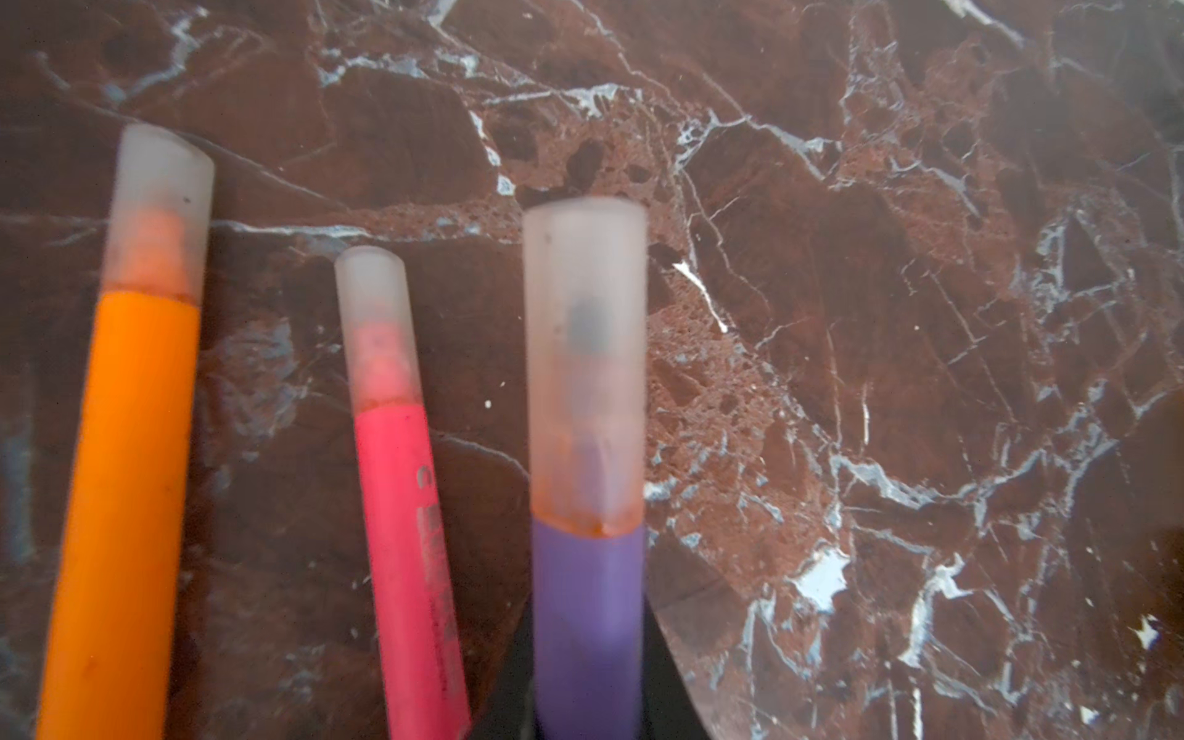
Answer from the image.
### How long is it, the pen cap near x=158, y=232? Report lengths in mm.
~35mm.

### Measure the straight-line distance from the orange marker pen near x=105, y=682 to the pen cap near x=158, y=232. Report lengths in mm.
~79mm.

